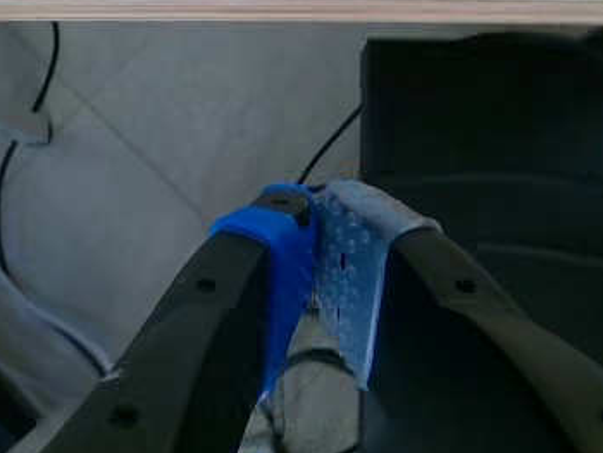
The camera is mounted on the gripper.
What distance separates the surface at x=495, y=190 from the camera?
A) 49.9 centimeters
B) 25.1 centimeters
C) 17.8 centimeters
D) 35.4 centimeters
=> D
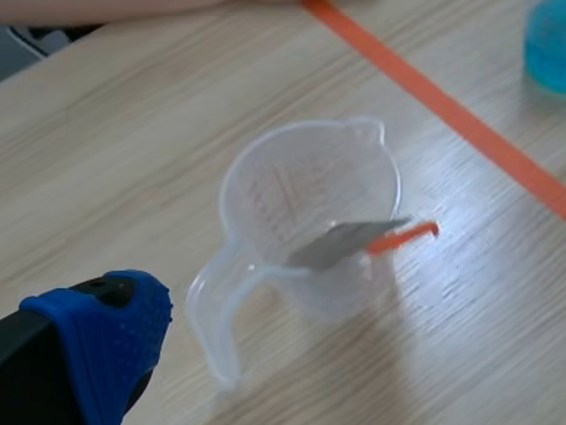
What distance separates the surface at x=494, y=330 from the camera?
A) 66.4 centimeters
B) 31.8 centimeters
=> B
